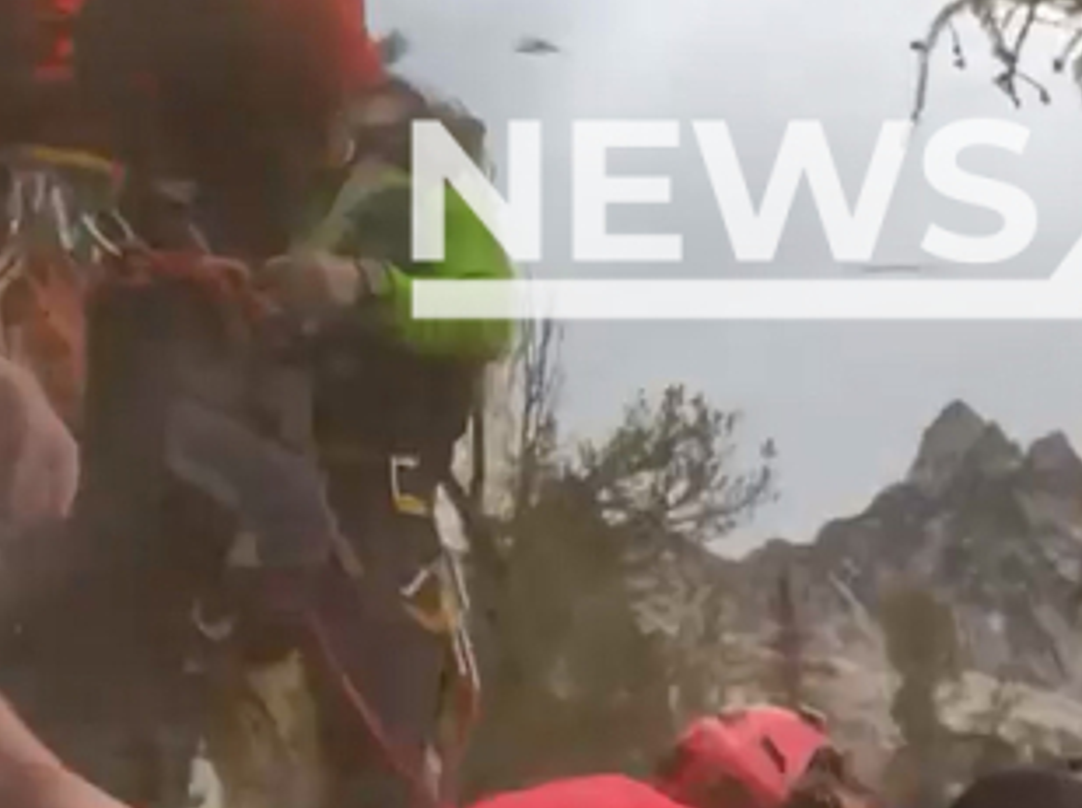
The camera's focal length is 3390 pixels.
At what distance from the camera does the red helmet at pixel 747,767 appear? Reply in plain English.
The depth of the red helmet at pixel 747,767 is 404.5 centimetres.
